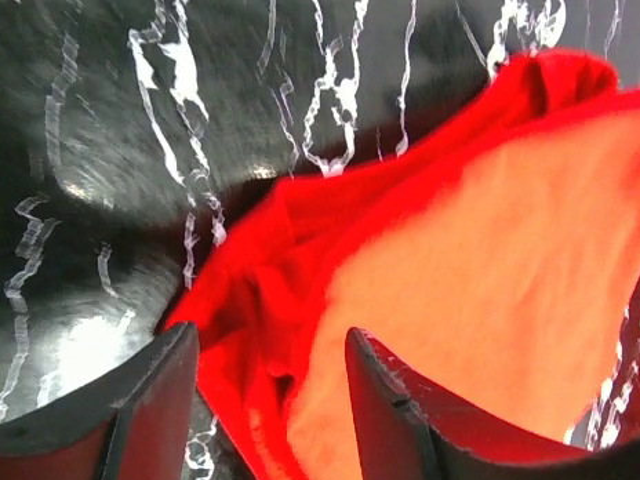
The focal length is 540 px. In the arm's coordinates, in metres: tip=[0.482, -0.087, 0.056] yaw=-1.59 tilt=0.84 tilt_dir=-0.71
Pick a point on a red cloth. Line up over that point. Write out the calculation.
Red cloth: at (488, 250)
Where the gripper would land: (211, 306)
Error right in the picture ≈ 0.107 m
Error up in the picture ≈ 0.012 m
Picture right, in the arm's axes = (cos(yaw), sin(yaw)) = (cos(-1.59), sin(-1.59)) = (-0.019, -1.000)
Picture up, in the arm's axes = (-sin(yaw), cos(yaw)) = (1.000, -0.019)
Move = error right * picture right + error up * picture up = 0.107 * (-0.019, -1.000) + 0.012 * (1.000, -0.019) = (0.010, -0.107) m
New position = tip + move = (0.482, -0.087) + (0.010, -0.107) = (0.492, -0.194) m
Length of the move = sqrt(0.010^2 + (-0.107)^2) = 0.107 m
Lined up to begin with (within 0.02 m)? 0.107 >= 0.02, so no
